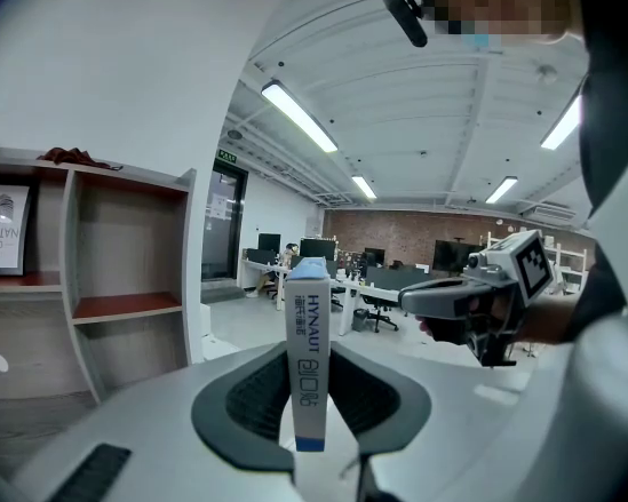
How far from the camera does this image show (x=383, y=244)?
4786mm

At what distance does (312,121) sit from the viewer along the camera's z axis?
1563mm

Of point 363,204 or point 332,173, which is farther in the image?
point 363,204

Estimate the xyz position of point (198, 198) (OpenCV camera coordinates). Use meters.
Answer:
(-0.356, -0.167, 0.460)

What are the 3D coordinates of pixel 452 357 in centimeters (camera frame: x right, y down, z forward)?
(182.8, 136.5, 169.7)

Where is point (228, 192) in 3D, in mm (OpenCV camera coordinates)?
(-1807, -1256, 3324)

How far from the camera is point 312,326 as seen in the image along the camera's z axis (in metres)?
0.081

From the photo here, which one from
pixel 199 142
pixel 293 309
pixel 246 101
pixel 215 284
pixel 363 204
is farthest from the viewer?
pixel 363 204

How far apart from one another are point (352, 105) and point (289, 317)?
8.276 ft

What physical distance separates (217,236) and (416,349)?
155.80 inches

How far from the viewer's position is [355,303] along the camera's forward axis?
2.634m

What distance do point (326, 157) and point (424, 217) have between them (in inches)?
122.27

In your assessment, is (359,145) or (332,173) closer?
(359,145)

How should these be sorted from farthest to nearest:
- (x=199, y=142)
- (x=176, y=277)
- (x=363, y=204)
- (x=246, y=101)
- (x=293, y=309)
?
(x=363, y=204) > (x=246, y=101) > (x=199, y=142) > (x=176, y=277) > (x=293, y=309)

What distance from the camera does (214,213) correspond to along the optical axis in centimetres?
312.4

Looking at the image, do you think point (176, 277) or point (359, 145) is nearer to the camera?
point (176, 277)

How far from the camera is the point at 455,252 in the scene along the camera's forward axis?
3.548 metres

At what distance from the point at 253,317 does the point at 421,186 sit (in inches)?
175.11

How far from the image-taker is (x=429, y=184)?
340.4 cm

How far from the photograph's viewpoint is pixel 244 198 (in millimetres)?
3555

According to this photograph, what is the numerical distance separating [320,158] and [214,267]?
119.78 inches

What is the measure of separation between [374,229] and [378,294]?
326.6 centimetres

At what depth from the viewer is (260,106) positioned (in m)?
1.814
